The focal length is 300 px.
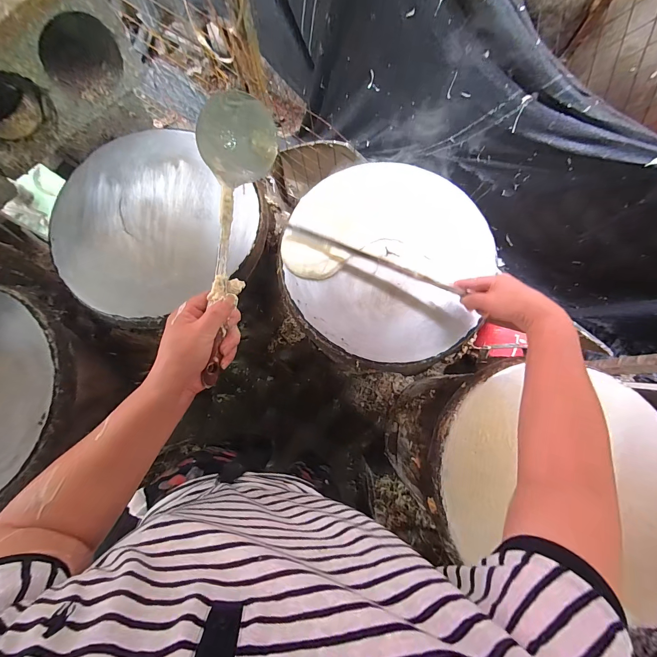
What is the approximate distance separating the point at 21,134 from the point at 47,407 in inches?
21.66

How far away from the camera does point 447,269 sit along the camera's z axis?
53.5 cm

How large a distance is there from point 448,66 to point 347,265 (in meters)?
0.823

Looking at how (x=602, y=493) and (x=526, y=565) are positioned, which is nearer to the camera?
(x=526, y=565)

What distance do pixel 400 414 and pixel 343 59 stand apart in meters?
1.192

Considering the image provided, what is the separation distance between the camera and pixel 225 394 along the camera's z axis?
1316 mm

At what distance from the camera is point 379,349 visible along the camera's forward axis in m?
0.509

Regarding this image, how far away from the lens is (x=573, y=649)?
0.583ft

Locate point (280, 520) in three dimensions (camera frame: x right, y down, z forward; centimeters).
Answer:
(-5.1, 20.5, 32.7)

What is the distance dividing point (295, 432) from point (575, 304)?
140.5 centimetres

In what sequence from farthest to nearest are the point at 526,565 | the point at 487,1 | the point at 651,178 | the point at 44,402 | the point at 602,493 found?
the point at 651,178, the point at 487,1, the point at 44,402, the point at 602,493, the point at 526,565

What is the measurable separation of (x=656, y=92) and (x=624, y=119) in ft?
0.408

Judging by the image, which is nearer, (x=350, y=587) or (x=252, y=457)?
(x=350, y=587)

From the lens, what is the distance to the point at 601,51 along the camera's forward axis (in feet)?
2.638

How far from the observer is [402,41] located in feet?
2.993

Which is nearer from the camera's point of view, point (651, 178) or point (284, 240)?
point (284, 240)

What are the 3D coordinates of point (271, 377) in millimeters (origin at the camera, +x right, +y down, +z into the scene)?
(-254, 217, 1359)

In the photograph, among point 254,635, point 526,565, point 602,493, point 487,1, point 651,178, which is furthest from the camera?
point 651,178

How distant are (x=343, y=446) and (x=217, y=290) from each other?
112.5 centimetres

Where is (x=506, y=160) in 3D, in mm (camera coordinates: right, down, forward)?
(586, -553, 1003)

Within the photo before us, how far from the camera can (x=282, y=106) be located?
1.587 m

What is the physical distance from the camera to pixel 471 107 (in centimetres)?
94.4

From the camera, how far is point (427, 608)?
0.209m
